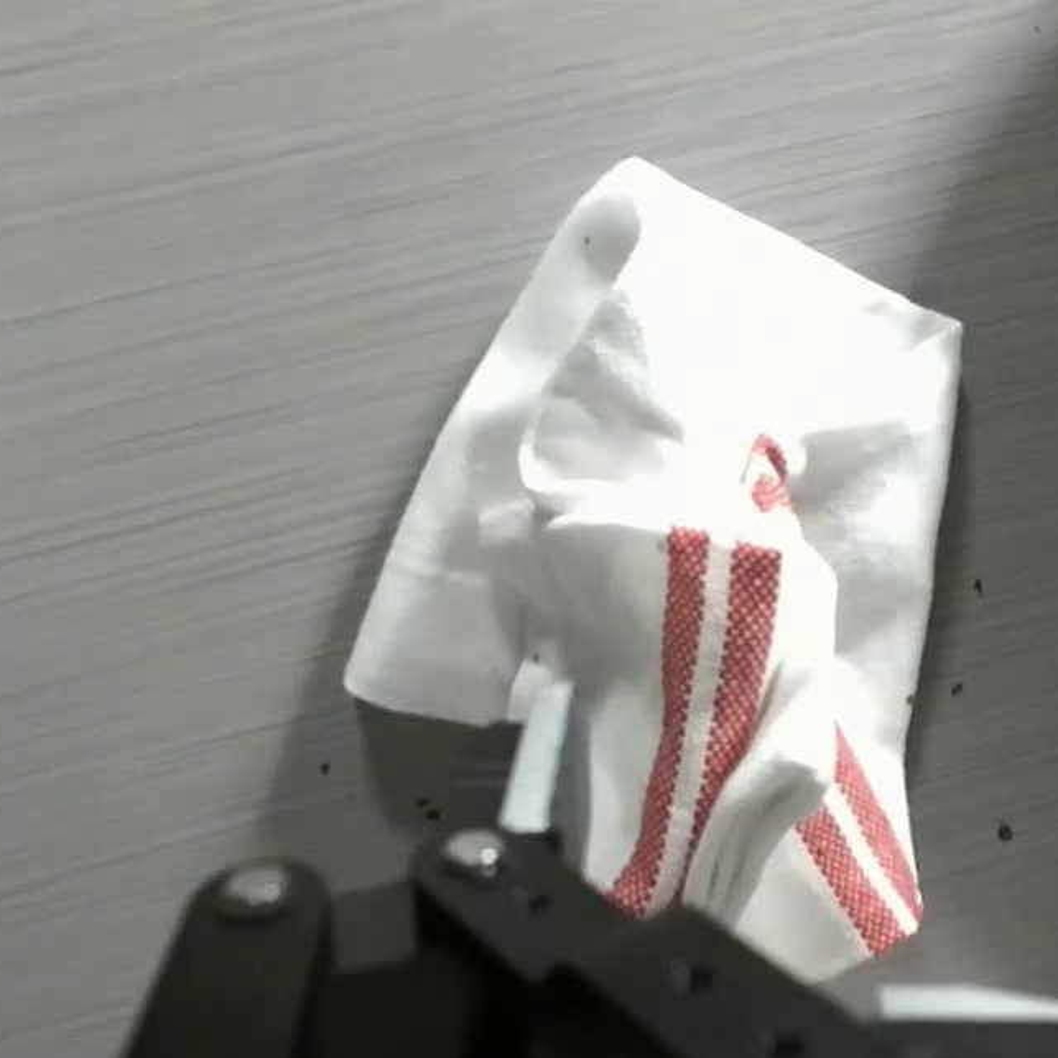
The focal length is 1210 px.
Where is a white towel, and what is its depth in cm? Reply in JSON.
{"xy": [667, 532], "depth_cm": 23.1}
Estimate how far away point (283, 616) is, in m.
0.302
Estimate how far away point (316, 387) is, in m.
0.293
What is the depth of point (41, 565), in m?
0.292
